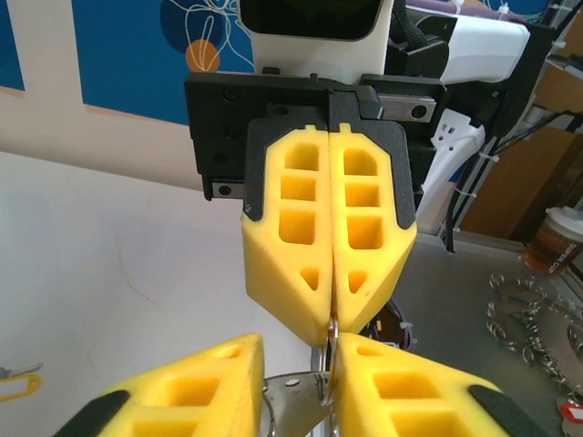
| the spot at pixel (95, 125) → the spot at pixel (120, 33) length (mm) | 193 |
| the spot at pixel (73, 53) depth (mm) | 651 |
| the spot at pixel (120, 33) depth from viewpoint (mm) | 629 |
